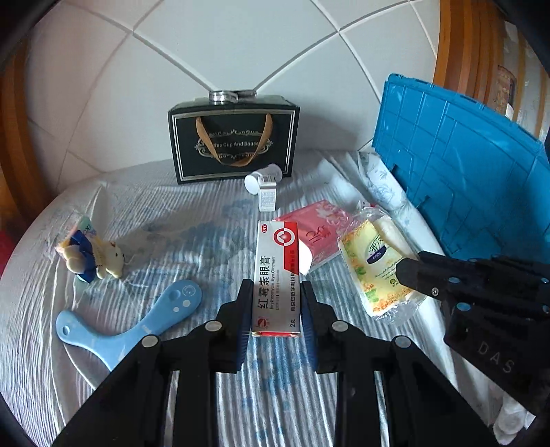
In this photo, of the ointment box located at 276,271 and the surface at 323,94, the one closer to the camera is the ointment box located at 276,271.
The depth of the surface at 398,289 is 5.0 in.
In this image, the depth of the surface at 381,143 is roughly 14.1 in.
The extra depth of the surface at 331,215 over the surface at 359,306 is 1.9 in.
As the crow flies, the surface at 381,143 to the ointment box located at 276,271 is 14.7 in.
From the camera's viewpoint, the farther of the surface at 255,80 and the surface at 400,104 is the surface at 255,80.
